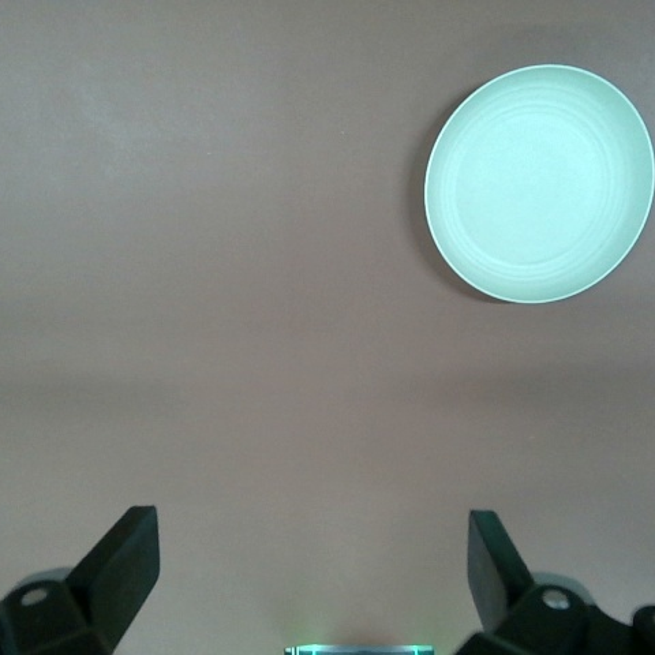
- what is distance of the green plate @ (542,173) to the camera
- About 0.524 m
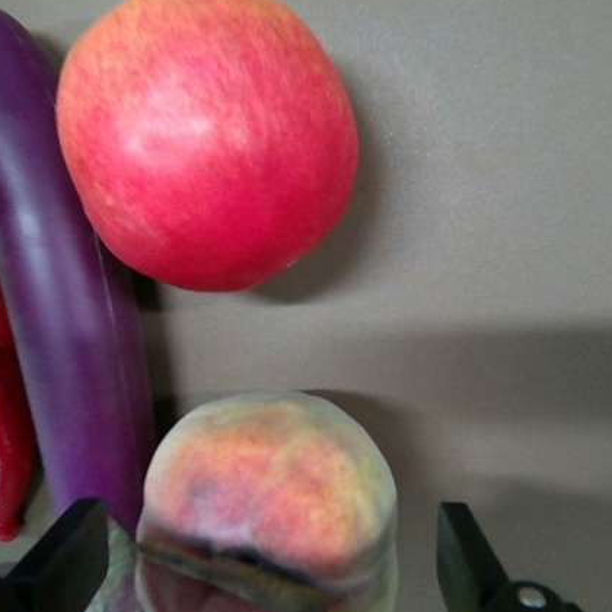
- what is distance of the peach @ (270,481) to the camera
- About 0.136 m
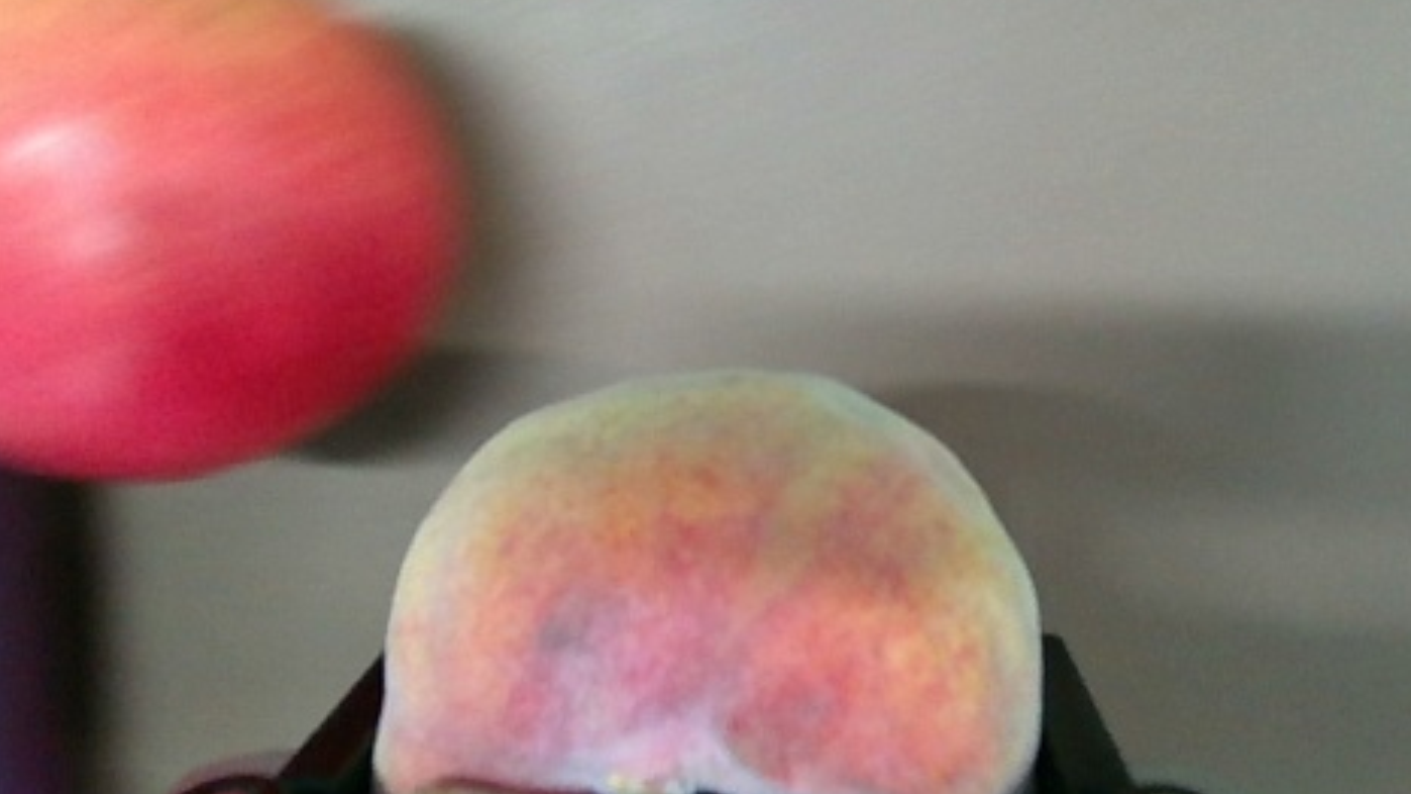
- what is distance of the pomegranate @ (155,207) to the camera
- About 0.149 m
